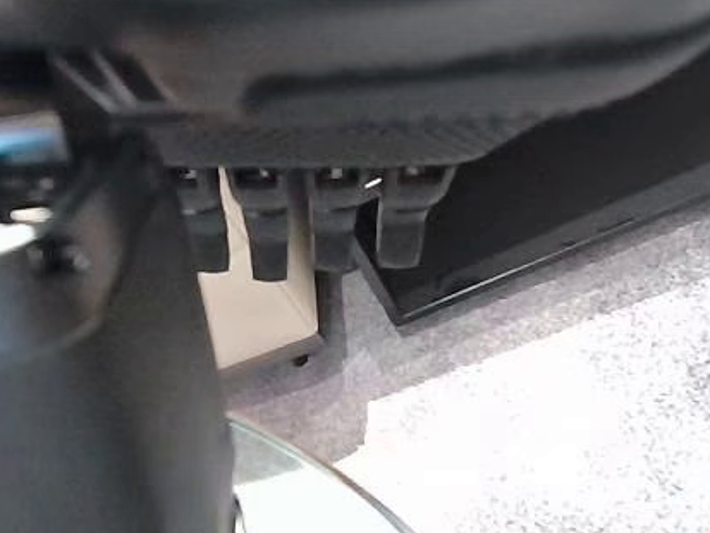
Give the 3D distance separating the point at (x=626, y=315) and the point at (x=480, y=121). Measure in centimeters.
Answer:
~50.8 cm
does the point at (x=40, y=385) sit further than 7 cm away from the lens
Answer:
nope
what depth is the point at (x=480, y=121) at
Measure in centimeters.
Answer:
~6.4 cm
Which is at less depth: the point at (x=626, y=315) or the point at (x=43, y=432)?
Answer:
the point at (x=43, y=432)
